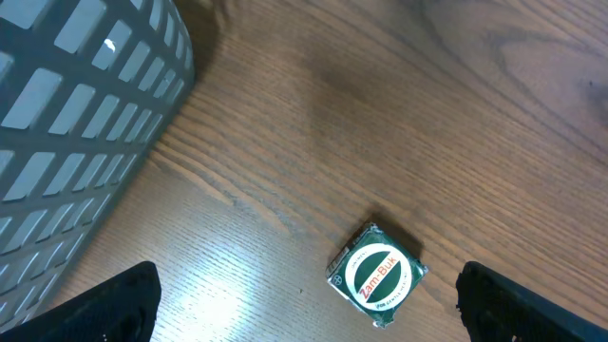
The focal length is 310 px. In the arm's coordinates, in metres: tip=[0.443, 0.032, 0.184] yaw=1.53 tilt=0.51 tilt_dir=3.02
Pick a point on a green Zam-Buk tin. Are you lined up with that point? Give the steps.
Green Zam-Buk tin: pixel (374, 274)
Where the gripper would land: (295, 218)
Offset right in the picture ≈ 0.067 m
Offset up in the picture ≈ -0.044 m
Picture right, in the arm's axes = (cos(yaw), sin(yaw)) = (cos(1.53), sin(1.53)) = (0.041, 0.999)
Picture up, in the arm's axes = (-sin(yaw), cos(yaw)) = (-0.999, 0.041)
Move = offset right × picture right + offset up × picture up = 0.067 × (0.041, 0.999) + (-0.044) × (-0.999, 0.041) = (0.047, 0.065) m
Goal = tip + move = (0.443, 0.032) + (0.047, 0.065) = (0.490, 0.097) m
Distance to move = √(0.047² + 0.065²) = 0.080 m
Lined up (within 0.02 m)? 0.080 ≥ 0.02, so no
